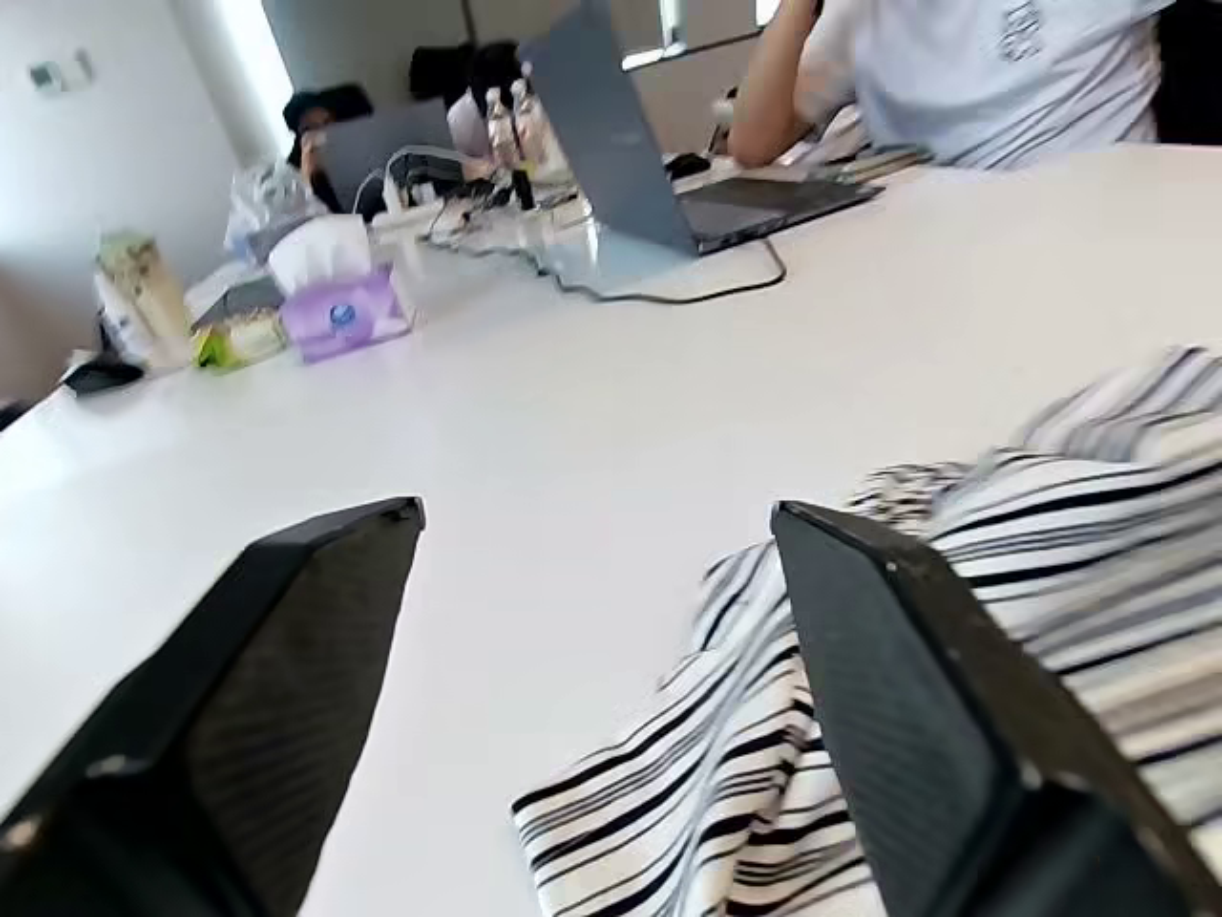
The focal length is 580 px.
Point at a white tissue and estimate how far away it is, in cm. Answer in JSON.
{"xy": [329, 249], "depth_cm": 60.2}
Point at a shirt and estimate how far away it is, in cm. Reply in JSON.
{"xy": [999, 85], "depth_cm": 73.5}
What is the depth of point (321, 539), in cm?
7.2
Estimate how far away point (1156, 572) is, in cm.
16.7
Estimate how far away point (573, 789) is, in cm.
18.0
